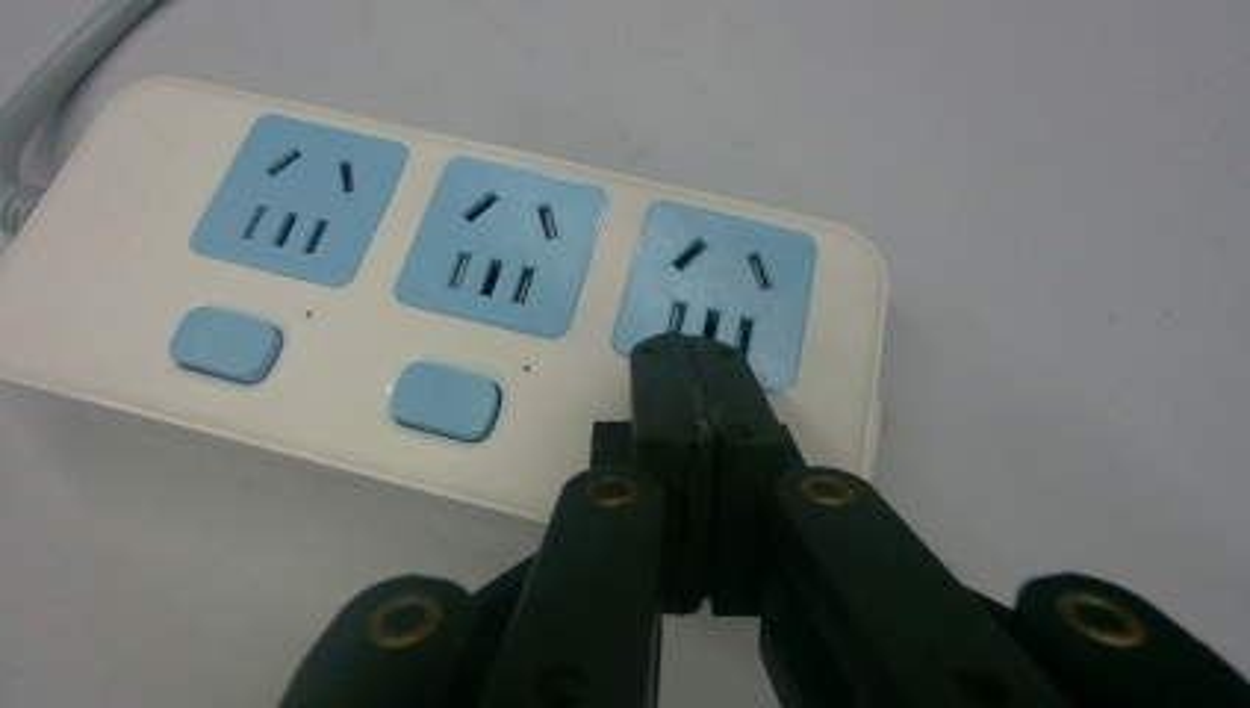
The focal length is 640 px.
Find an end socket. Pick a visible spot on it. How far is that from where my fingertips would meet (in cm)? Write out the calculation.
Where the fingertips would meet: pixel (674, 391), depth ~ 11.2 cm
End socket: pixel (717, 290), depth ~ 12.1 cm
Forward = object depth - fingertip depth = 12.1 - 11.2 = 0.9 cm
Right of the fingertips ~ 0.9 cm
Down from the fingertips ~ -1.8 cm
Straight-line distance = sqrt(forward**2 + right**2 + down**2) = sqrt(0.9**2 + 0.9**2 + (-1.8)**2) = 2.2 cm
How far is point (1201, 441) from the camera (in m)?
0.14
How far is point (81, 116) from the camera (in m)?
0.17
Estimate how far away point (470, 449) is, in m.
0.11
